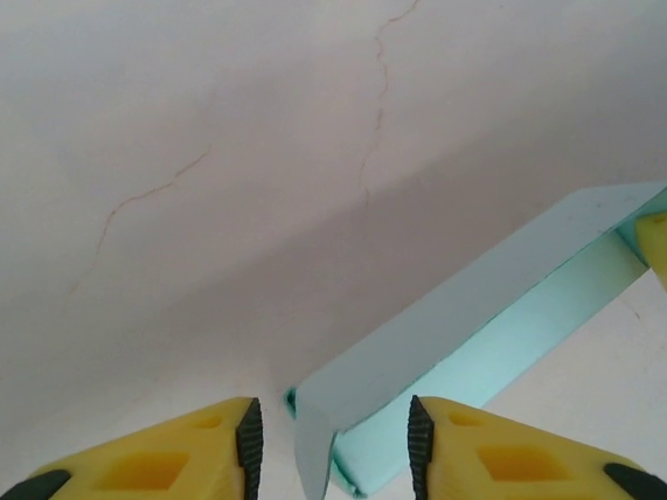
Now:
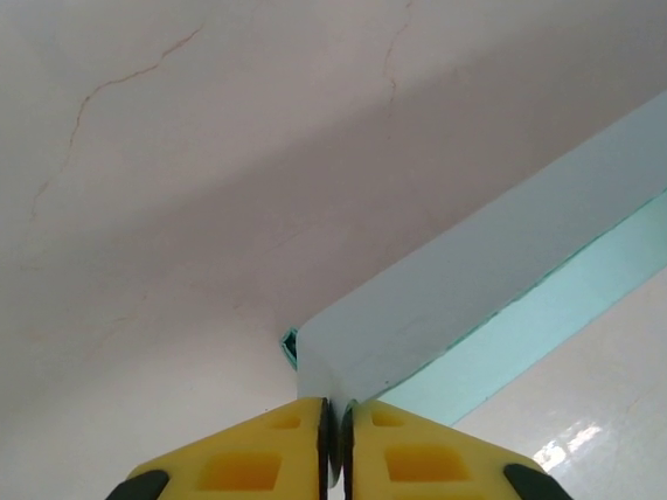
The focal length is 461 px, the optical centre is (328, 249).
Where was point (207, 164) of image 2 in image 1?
[212, 263]
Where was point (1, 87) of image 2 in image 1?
[43, 205]
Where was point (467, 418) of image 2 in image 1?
hidden
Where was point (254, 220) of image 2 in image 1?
[252, 310]
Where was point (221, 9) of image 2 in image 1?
[224, 137]
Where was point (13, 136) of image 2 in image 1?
[50, 245]
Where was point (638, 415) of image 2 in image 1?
hidden
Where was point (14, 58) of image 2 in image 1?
[55, 182]
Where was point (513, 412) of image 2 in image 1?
hidden
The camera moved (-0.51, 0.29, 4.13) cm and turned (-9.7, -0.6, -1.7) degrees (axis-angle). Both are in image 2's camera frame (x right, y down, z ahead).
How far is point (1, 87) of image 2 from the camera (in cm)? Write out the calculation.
Match in image 1: (43, 205)
Lens distortion: small
Corrected for the turn = (43, 205) rotated by (9.7, 0.6, 1.7) degrees = (43, 116)
Shift in x = 43 − 1 = 42 px
Pixels from centre = 43 − 328 = -285 px
Depth = (focal length × move right − pixels from centre × move ahead) ÷ shift = (461 × (-0.51) − (-285) × 4.13) ÷ 42 = (-235.11 − (-1177.05)) ÷ 42 = 941.94 ÷ 42 = 22.4 cm
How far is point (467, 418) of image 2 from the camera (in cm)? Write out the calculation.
Match in image 1: hidden, so can't triangulate
Estimated depth ≈ 21.6 cm
